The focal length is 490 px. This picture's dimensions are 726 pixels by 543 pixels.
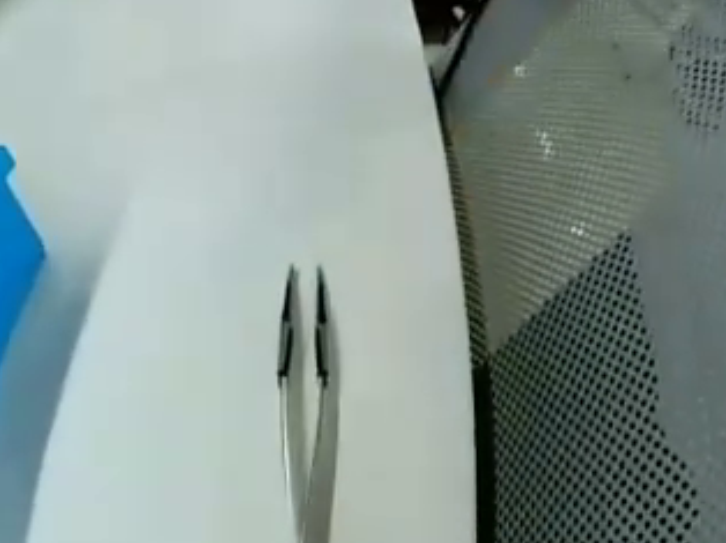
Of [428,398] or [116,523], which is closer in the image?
[116,523]

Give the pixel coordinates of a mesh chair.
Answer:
(694,343)

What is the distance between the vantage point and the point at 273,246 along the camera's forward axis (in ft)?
0.598

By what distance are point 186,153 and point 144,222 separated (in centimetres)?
4.5

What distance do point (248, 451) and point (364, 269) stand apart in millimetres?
78

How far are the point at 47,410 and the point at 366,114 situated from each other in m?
0.195

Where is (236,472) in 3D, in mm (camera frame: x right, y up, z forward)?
(-37, -59, 131)

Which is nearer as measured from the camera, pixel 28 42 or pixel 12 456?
pixel 12 456

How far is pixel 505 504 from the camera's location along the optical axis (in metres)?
0.165

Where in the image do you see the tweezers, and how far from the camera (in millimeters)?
(317, 491), 130 millimeters

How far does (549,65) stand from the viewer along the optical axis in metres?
0.223

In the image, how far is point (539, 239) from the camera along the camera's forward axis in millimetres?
214

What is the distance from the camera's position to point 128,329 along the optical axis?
156 millimetres

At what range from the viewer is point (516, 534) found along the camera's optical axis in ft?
0.509

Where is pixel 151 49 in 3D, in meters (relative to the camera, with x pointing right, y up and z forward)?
(-0.132, 0.154, 0.278)

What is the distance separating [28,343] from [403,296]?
14.0 cm

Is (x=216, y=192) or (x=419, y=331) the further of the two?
(x=216, y=192)

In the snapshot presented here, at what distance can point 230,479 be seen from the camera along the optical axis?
129mm

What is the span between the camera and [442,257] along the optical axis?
0.186 m
